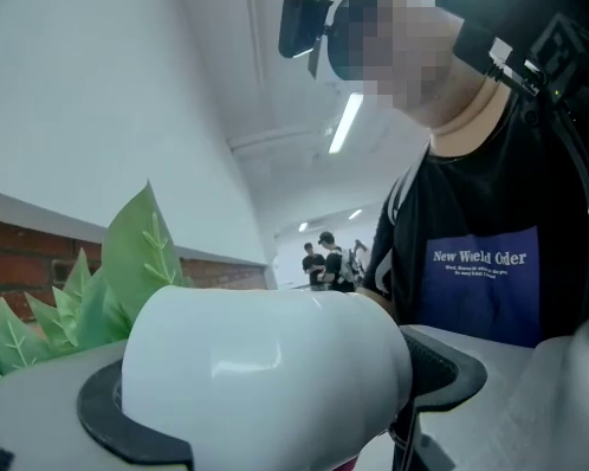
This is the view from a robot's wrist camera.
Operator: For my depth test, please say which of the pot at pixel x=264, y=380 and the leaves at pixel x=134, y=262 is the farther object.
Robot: The leaves
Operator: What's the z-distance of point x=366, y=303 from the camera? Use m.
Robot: Approximately 0.085 metres
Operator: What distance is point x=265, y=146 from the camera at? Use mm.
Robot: Approximately 2167 millimetres
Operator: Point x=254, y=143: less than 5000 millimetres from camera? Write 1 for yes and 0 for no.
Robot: 1
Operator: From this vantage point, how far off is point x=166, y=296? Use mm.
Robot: Approximately 72 millimetres
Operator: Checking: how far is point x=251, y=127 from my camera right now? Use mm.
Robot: Approximately 2182 millimetres
